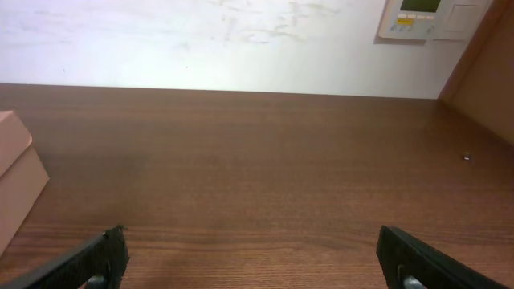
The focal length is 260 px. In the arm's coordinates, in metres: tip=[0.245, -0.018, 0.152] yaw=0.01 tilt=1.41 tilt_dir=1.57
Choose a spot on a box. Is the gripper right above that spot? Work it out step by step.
Box: at (24, 177)
Where the gripper would land: below the picture
Error right in the picture ~ -0.251 m
Error up in the picture ~ 0.157 m
Picture right, in the arm's axes = (cos(yaw), sin(yaw)) = (cos(0.01), sin(0.01)) = (1.000, 0.010)
Picture up, in the arm's axes = (-sin(yaw), cos(yaw)) = (-0.010, 1.000)
Move = error right * picture right + error up * picture up = -0.251 * (1.000, 0.010) + 0.157 * (-0.010, 1.000) = (-0.253, 0.154) m
Target = tip + move = (0.245, -0.018) + (-0.253, 0.154) = (-0.008, 0.136) m
Distance to move = sqrt((-0.253)**2 + 0.154**2) = 0.296 m
Lined up (within 0.02 m)? 0.296 >= 0.02, so no
